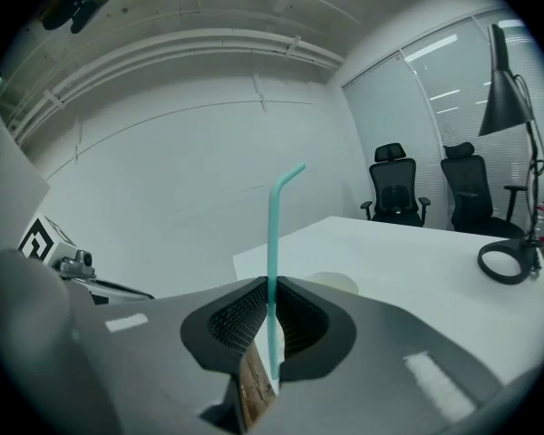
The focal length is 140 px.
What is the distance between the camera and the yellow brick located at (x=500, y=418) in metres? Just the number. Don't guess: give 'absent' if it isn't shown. absent
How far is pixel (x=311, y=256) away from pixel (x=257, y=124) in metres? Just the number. 1.56
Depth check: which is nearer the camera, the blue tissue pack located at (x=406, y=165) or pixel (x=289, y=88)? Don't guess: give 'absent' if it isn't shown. absent
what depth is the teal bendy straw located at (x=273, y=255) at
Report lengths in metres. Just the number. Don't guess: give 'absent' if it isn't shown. 0.11
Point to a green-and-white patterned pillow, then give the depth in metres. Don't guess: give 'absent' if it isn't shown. absent
